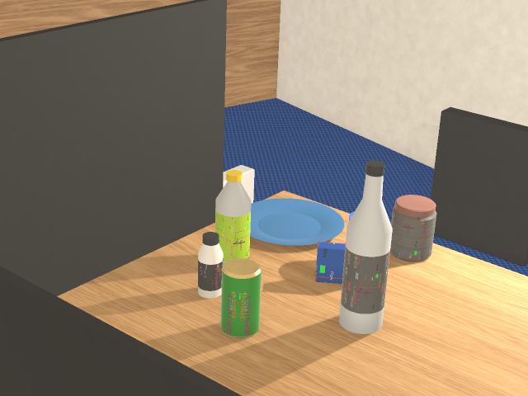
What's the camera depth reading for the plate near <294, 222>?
Approx. 193 cm.

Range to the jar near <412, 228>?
Approx. 176 cm.

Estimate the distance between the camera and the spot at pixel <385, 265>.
Approx. 150 cm.

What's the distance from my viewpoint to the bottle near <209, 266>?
Approx. 161 cm.

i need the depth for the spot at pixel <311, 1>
Approx. 529 cm.

